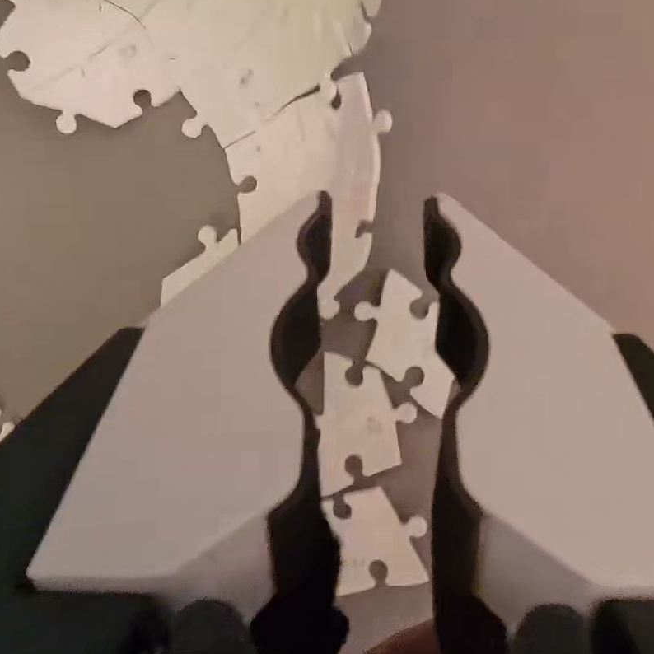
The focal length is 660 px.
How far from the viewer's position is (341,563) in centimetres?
19.6

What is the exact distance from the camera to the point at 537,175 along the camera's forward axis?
7.05 inches

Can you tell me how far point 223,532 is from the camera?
0.07 metres

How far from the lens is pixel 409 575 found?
0.629 ft

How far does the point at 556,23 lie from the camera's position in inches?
6.92

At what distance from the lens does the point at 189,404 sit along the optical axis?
0.09 m

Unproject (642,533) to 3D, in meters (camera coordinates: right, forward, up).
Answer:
(0.033, 0.068, -0.021)

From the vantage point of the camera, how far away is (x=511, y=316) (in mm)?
96

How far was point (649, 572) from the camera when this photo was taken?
0.211ft

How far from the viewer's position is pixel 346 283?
0.19 meters
